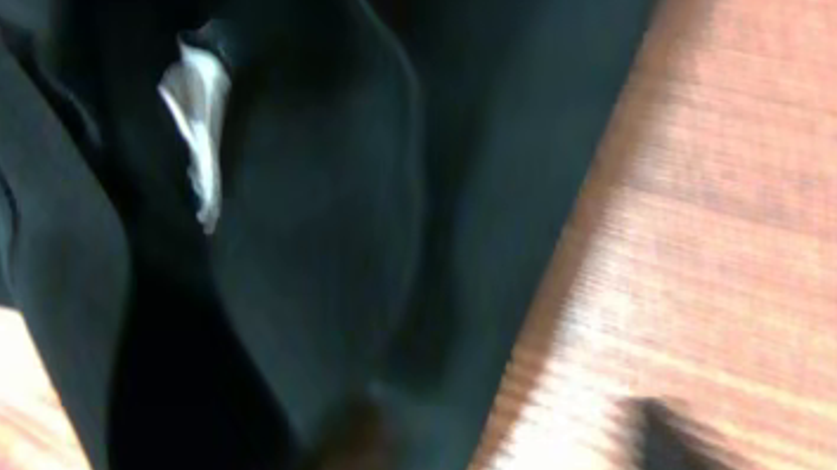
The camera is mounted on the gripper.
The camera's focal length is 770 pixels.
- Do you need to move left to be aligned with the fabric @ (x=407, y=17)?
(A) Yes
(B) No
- (A) Yes
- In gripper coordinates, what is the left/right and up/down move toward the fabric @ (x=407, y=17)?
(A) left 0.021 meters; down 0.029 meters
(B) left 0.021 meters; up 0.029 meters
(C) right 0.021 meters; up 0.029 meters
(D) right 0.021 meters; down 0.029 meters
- (B) left 0.021 meters; up 0.029 meters
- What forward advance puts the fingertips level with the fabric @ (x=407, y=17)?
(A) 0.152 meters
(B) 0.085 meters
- (B) 0.085 meters
